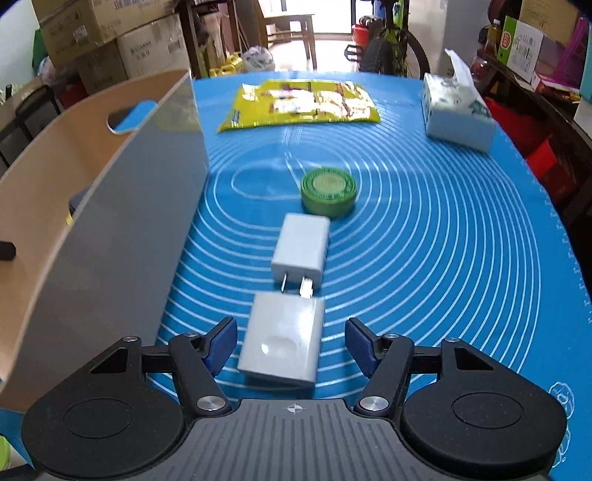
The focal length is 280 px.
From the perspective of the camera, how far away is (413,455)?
0.040m

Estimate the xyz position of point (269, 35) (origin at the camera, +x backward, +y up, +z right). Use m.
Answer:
(-1.589, 1.714, -0.202)

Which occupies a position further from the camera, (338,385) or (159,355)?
(338,385)

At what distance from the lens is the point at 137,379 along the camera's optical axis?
6.1cm

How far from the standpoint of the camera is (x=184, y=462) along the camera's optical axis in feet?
0.125

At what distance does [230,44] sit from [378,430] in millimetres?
1994

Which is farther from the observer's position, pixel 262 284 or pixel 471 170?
pixel 471 170

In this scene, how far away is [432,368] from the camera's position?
0.275 ft

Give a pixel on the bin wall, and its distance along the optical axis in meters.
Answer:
(111, 236), 0.118 meters

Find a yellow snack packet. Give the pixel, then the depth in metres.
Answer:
(296, 103), 0.349 metres

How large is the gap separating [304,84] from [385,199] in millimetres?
278

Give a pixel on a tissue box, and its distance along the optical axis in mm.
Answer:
(457, 111), 256 mm

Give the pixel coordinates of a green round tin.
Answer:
(329, 189)

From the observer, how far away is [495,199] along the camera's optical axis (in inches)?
9.34

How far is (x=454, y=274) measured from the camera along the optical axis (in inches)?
7.64

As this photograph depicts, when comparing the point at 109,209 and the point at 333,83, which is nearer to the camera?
the point at 109,209

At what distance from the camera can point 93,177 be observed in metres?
0.279

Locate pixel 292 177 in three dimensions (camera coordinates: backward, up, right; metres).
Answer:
(-0.267, 0.083, -0.003)

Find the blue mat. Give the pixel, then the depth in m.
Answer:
[444, 241], 0.212 m

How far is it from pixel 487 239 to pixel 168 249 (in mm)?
271

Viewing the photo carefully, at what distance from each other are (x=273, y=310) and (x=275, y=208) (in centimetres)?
11.2

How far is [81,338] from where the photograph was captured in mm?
95

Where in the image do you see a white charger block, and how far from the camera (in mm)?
[283, 342], 151 mm
